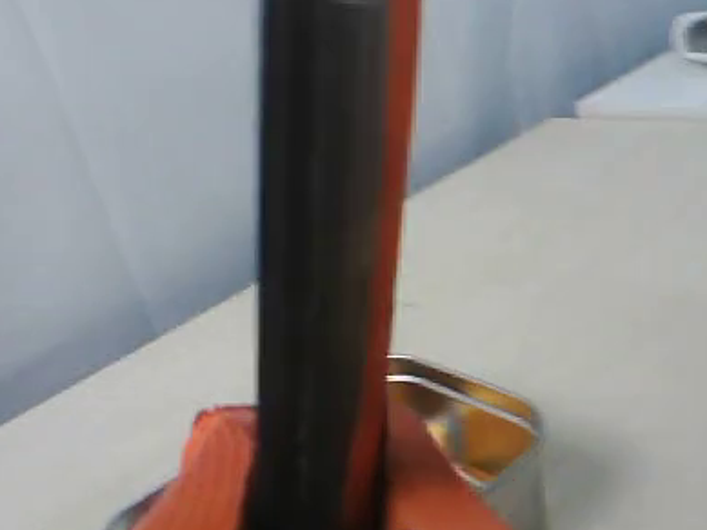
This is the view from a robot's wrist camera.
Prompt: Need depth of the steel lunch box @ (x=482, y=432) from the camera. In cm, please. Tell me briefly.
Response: Somewhere near 52.2 centimetres.

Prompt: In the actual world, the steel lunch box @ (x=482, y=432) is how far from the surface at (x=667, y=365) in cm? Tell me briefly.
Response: roughly 16.7 centimetres

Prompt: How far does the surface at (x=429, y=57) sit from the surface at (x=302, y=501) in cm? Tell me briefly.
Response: Just about 99.1 centimetres.

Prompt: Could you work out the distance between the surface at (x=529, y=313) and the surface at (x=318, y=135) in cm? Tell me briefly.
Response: About 66.4 centimetres apart.

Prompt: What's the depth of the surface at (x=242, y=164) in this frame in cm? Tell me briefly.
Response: Depth: 91.0 centimetres.

